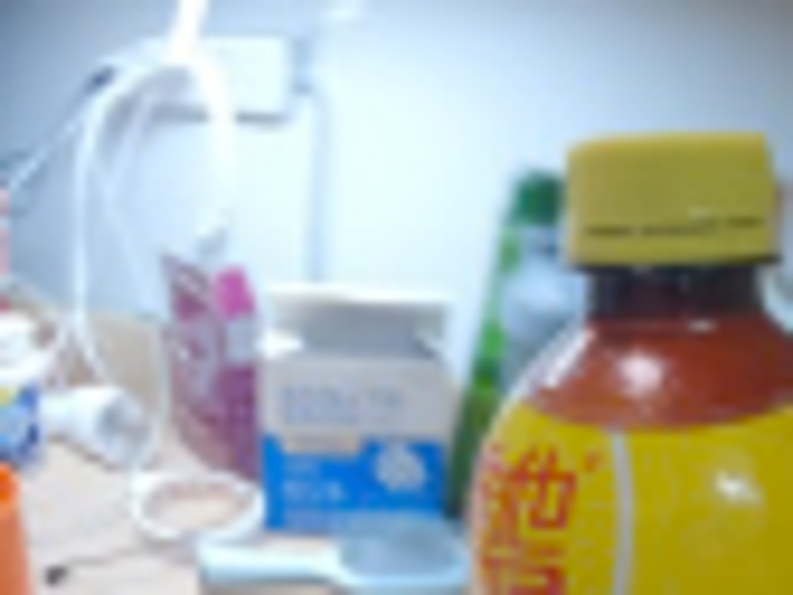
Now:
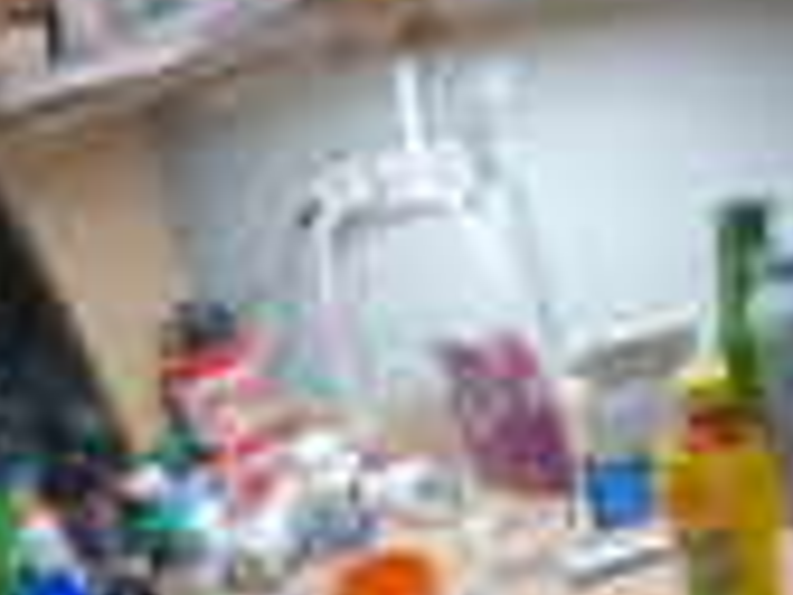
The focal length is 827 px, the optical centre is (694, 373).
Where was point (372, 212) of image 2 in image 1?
[179, 105]
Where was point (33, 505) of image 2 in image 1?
out of view
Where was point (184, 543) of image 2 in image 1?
out of view
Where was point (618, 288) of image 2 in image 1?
[402, 264]
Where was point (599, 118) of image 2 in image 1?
[437, 60]
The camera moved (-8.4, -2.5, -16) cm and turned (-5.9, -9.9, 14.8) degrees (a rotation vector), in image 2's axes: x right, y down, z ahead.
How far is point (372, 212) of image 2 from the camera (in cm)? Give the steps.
Match in image 1: (179, 105)
Lens distortion: too large to triangulate
Depth: about 86.7 cm
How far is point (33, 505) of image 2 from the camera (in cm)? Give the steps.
Match in image 1: out of view, so can't triangulate
Depth: about 58.1 cm
